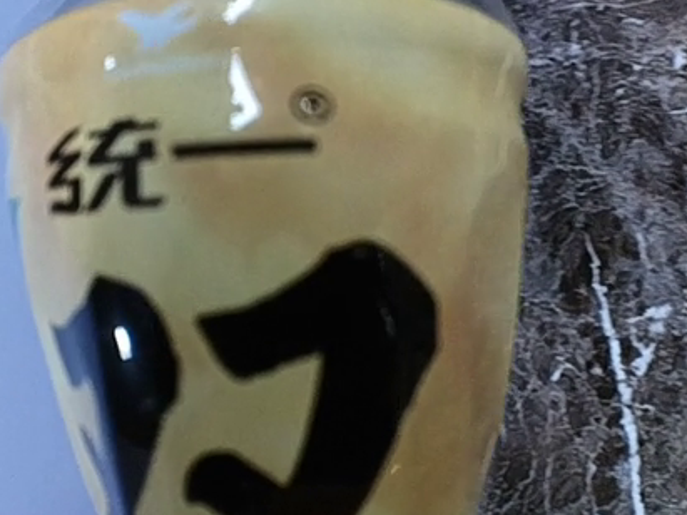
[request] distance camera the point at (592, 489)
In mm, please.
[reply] Looks like 298 mm.
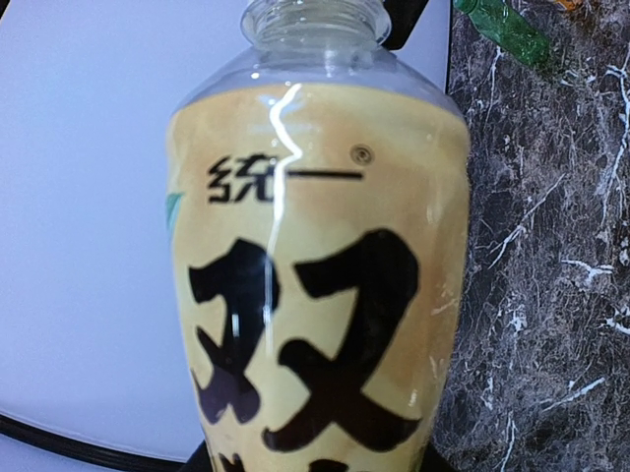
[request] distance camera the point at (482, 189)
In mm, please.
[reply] Looks like 471 mm.
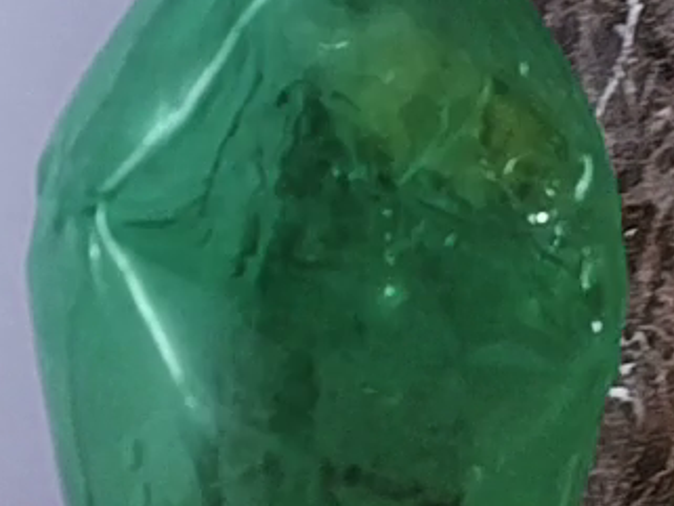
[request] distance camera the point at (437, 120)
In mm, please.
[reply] Looks like 54 mm.
